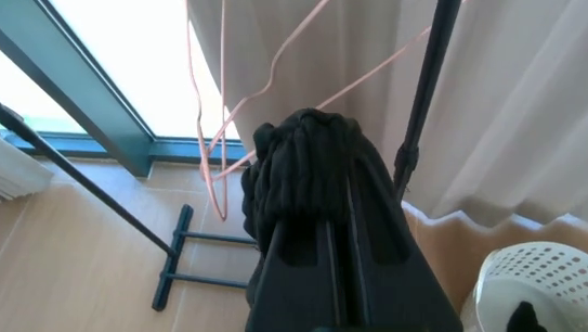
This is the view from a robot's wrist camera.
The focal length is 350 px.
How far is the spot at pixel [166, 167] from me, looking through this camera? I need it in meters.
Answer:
Maybe 1.61 m.
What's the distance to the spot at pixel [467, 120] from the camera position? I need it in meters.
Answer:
Roughly 0.83 m from the viewpoint.
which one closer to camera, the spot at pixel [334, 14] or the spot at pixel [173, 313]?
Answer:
The spot at pixel [334, 14], by the look of it.
